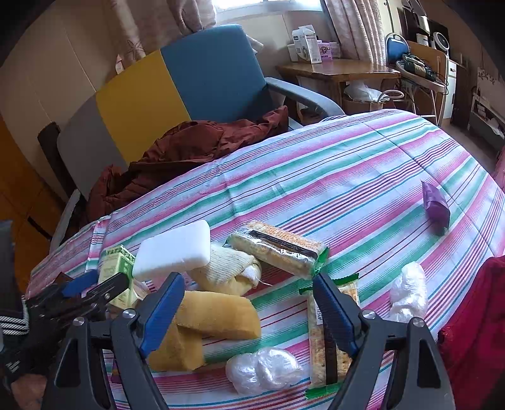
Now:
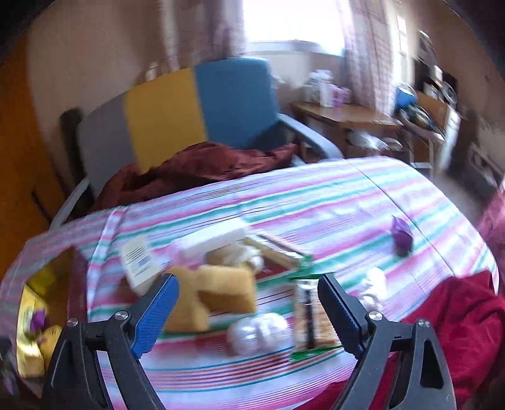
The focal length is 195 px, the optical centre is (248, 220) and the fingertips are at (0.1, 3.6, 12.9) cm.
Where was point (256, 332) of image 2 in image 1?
[258, 374]
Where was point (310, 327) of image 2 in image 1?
[329, 359]
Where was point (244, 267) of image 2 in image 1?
[236, 283]
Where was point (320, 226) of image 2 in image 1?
[332, 203]
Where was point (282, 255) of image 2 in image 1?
[285, 258]
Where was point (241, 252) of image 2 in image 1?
[232, 264]
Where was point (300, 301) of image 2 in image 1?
[315, 323]
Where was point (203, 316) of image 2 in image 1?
[193, 352]
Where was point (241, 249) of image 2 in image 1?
[231, 259]
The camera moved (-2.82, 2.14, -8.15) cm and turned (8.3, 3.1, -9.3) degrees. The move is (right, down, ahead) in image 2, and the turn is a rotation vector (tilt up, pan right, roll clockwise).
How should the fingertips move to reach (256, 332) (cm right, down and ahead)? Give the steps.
Match in image 1: (258, 374)
Lens distortion: too large to triangulate
Depth ≈ 18.3 cm
Right of the camera ≈ 0.9 cm
Down from the camera ≈ 12.1 cm
Offset = (right, down, depth) - fingertips = (0.9, 12.1, 18.3) - (0.1, 3.6, 12.9) = (0.8, 8.5, 5.4) cm
Between the fingers? no
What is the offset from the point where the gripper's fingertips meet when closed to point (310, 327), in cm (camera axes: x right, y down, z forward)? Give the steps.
Match in image 1: (329, 359)
Lens distortion: too large to triangulate
Depth ≈ 18.9 cm
Right of the camera ≈ 7.1 cm
Down from the camera ≈ 12.3 cm
Offset = (right, down, depth) - fingertips = (7.1, 12.3, 18.9) - (0.1, 3.6, 12.9) = (7.0, 8.7, 6.0) cm
Between the fingers? no
